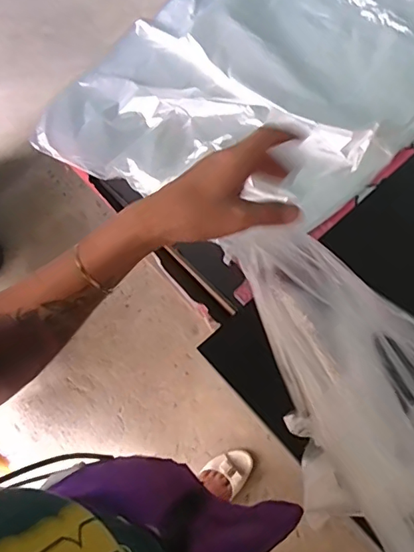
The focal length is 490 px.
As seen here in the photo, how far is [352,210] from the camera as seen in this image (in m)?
0.633

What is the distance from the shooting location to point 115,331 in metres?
1.551

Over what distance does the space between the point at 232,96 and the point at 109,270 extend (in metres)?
0.434

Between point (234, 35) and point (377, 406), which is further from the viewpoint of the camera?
point (234, 35)

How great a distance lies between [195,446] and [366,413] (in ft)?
3.622

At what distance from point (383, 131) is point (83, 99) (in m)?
0.444

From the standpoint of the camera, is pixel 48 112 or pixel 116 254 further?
pixel 48 112

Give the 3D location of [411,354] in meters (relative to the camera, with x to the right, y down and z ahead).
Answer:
(0.154, 0.059, 0.377)

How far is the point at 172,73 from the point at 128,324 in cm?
94.4

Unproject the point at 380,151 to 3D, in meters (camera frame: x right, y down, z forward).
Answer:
(0.235, -0.170, 0.667)

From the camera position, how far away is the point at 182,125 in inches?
27.92

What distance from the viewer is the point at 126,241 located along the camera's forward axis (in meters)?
0.376

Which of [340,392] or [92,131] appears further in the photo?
[92,131]

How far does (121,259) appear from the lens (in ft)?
1.265

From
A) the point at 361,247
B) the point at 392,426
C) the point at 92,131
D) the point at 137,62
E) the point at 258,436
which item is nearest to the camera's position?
the point at 392,426

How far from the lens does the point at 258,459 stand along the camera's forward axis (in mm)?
1362

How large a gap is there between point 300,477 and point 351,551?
0.204 m

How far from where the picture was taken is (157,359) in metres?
1.515

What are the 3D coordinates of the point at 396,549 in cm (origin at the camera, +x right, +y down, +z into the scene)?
(13.0, 18.7, 34.8)

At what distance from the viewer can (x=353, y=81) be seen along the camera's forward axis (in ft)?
2.322

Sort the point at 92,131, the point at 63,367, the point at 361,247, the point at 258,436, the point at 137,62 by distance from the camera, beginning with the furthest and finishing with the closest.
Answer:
the point at 63,367
the point at 258,436
the point at 137,62
the point at 92,131
the point at 361,247

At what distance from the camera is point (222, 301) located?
598mm

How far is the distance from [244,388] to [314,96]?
42.5cm
